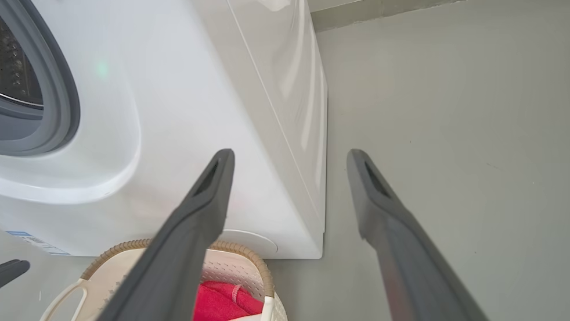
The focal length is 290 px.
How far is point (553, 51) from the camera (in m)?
0.646
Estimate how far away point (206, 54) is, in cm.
19.8
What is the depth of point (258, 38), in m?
0.283
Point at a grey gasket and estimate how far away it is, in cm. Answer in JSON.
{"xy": [50, 77], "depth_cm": 25.4}
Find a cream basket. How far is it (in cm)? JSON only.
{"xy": [241, 249], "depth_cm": 36.5}
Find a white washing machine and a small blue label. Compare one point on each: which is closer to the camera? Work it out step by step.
White washing machine: pixel (172, 77), depth ≈ 21.6 cm
Small blue label: pixel (35, 242), depth ≈ 58.7 cm
Compare the depths: 21.6 < 58.7
Closer: white washing machine
